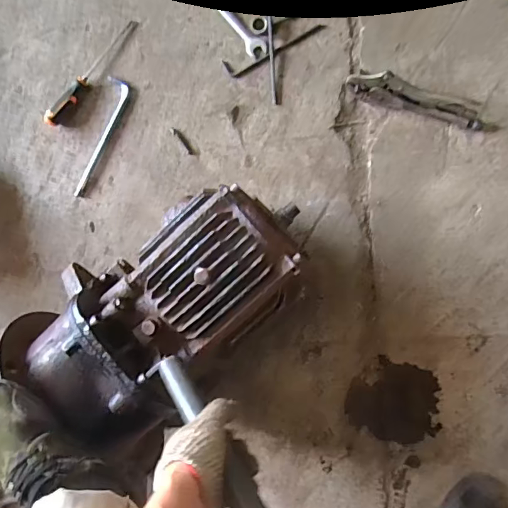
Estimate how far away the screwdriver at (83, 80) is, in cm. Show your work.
Edge pixels: (138, 22), (46, 123)
Real span across the line of sight ~ 24.9 cm
Span in pixels = sqrt((138 - 46)**2 + (123 - 22)**2) = 137 px
Focal length ~ 470 px
Distance = focal length * real span / span in pixels = 470 * 24.9 / 137 = 85.4 cm
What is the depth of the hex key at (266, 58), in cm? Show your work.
Edge pixels: (223, 65), (326, 26)
Real span across the line of sight ~ 18.9 cm
Span in pixels = sqrt((326 - 223)**2 + (65 - 26)**2) = 110 px
Distance = focal length * real span / span in pixels = 470 * 18.9 / 110 = 80.8 cm
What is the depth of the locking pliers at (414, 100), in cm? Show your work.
Edge pixels: (345, 82), (481, 121)
Real span across the line of sight ~ 22.6 cm
Span in pixels = sqrt((481 - 345)**2 + (121 - 82)**2) = 141 px
Distance = focal length * real span / span in pixels = 470 * 22.6 / 141 = 75.3 cm
